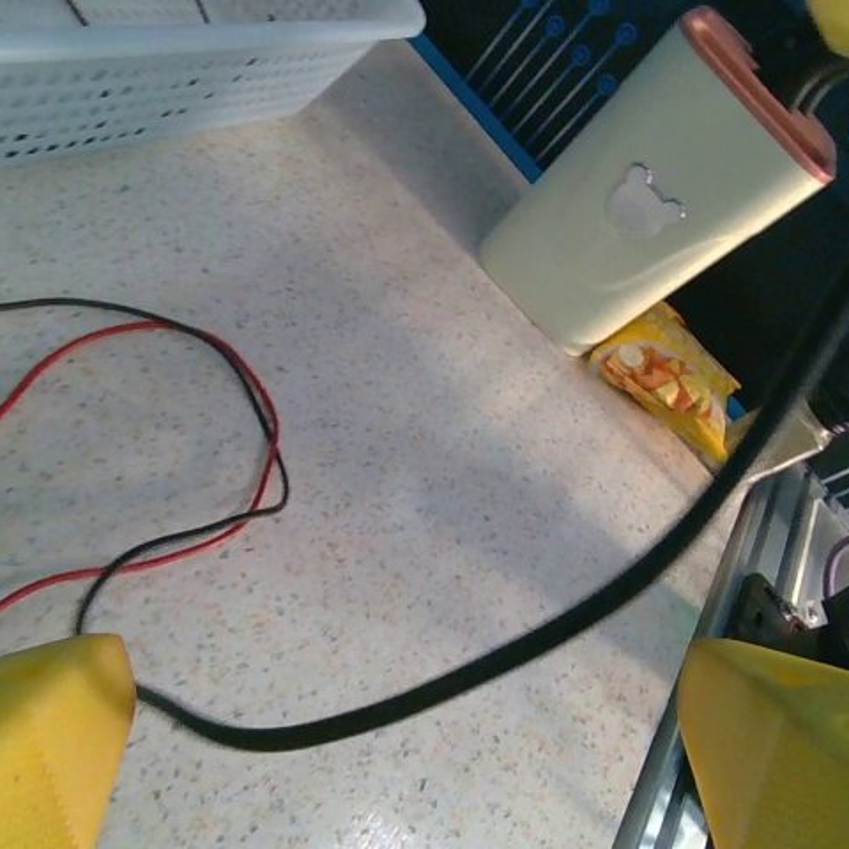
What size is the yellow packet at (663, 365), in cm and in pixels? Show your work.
Real size ≈ 11.4 cm
Edges: (619, 329), (729, 420)
Apparent size = √((729 - 619)² + (420 - 329)²) = 143 px
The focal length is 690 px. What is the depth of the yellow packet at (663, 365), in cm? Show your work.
Depth = focal length × real size / apparent size = 690 × 11.4 / 143 = 55.0 cm
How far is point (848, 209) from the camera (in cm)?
56.6
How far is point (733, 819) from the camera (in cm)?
8.0
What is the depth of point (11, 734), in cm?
6.7
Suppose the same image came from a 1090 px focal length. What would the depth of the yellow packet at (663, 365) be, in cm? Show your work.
Depth = focal length × real size / apparent size = 1090 × 11.4 / 143 = 86.9 cm
